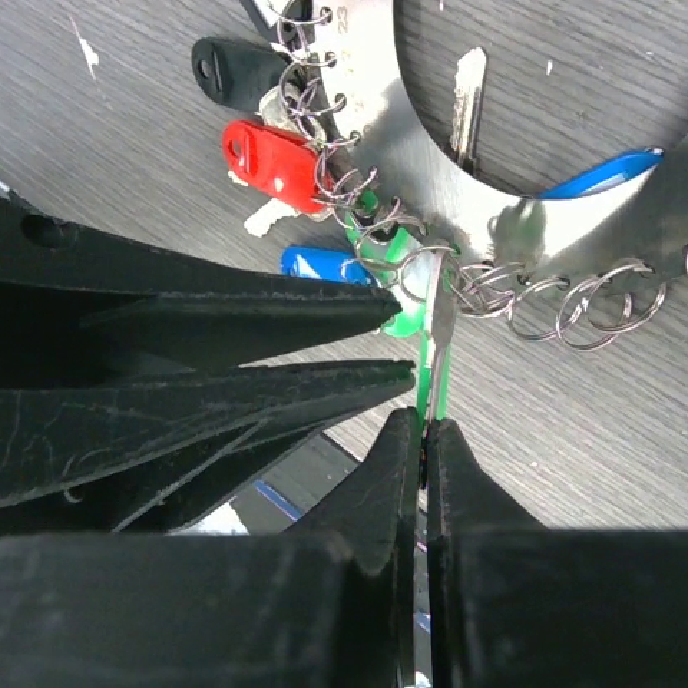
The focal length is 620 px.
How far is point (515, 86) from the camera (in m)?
0.16
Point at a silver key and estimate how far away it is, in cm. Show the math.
Pixel: (473, 65)
Opposite edges: (460, 165), (473, 48)
Apparent span = sqrt((473 - 460)^2 + (165 - 48)^2) = 118 px
Actual span ≈ 3.0 cm
Depth = focal length * actual span / apparent span = 620 * 3.0 / 118 = 15.8 cm
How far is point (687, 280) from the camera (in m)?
0.16
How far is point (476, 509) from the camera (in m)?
0.09
